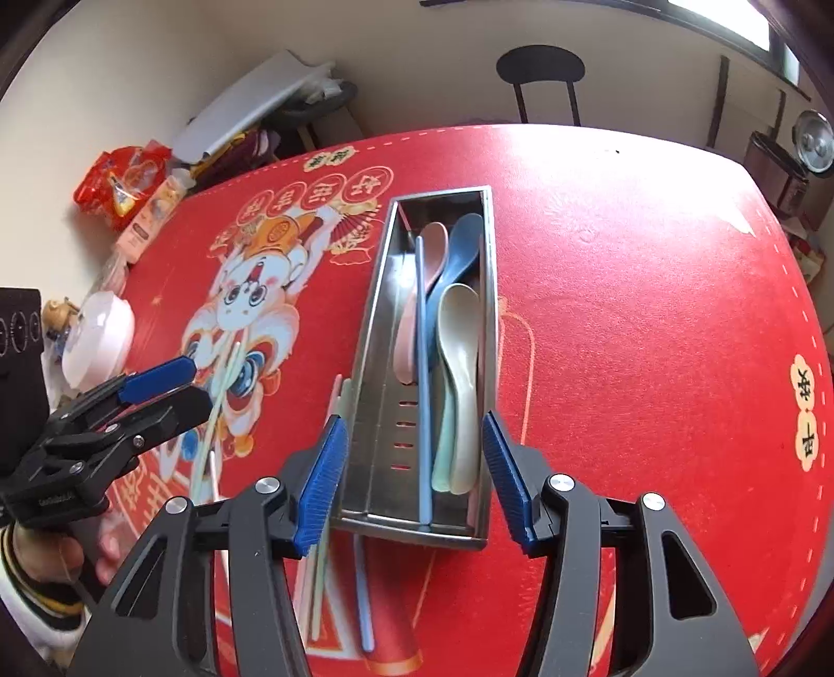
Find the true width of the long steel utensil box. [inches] Approximately 3.8 inches.
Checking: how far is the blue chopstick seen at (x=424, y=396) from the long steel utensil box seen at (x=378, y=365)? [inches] Approximately 1.7 inches.
